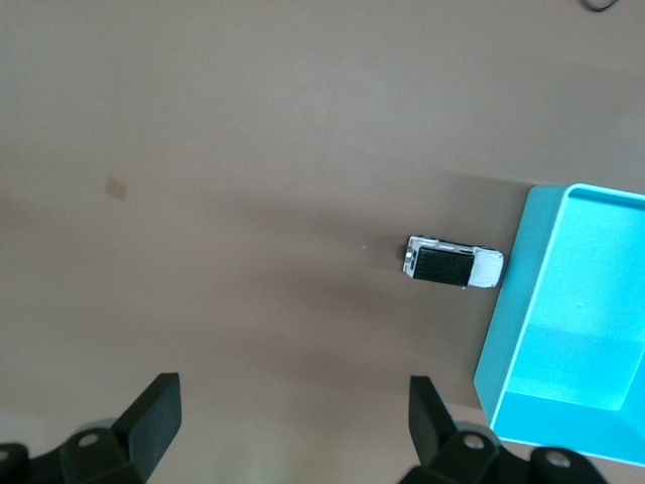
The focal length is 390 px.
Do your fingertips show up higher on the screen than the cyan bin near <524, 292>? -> nope
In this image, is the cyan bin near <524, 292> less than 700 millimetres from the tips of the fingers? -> yep
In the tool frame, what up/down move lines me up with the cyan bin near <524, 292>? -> 32 millimetres down
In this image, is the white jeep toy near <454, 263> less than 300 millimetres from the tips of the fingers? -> nope
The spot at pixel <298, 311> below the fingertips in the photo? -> nope
